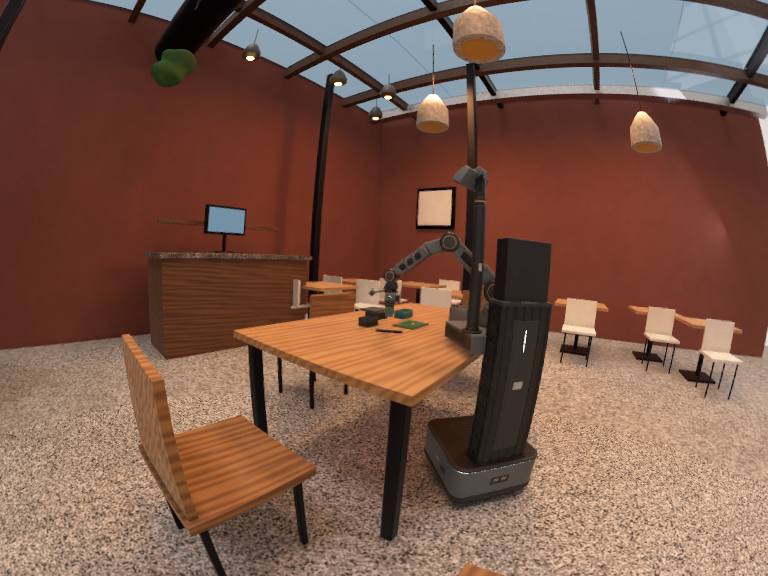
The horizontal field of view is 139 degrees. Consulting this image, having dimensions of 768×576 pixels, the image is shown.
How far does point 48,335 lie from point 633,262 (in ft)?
28.501

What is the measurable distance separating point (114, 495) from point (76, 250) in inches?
128.41

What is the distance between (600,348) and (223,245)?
5.530 meters

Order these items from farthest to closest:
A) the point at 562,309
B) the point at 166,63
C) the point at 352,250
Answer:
the point at 352,250 → the point at 562,309 → the point at 166,63

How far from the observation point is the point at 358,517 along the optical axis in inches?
44.85

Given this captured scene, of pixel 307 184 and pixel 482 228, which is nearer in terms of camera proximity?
pixel 482 228

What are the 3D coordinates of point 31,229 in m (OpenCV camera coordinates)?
(-4.055, -0.673, 1.945)

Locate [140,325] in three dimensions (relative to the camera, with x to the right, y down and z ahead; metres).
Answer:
(-3.242, 0.499, 3.328)

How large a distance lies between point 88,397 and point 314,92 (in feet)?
19.823

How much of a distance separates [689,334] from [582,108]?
461.6 cm

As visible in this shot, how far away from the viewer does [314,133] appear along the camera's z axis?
5.484m

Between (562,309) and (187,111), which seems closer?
(187,111)

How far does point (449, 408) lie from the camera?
2.309 m

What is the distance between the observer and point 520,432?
4.031 ft

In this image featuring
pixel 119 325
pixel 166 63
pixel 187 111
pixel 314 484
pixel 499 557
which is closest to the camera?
pixel 499 557

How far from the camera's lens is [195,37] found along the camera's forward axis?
7.949 ft

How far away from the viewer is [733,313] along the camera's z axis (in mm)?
3095

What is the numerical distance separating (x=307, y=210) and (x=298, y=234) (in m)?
0.497

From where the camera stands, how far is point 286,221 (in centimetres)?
526.7

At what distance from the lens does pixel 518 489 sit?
49.30 inches

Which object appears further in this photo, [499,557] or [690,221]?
[690,221]

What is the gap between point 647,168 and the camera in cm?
398.1

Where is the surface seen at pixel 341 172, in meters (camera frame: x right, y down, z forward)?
(-0.882, -2.398, 6.237)
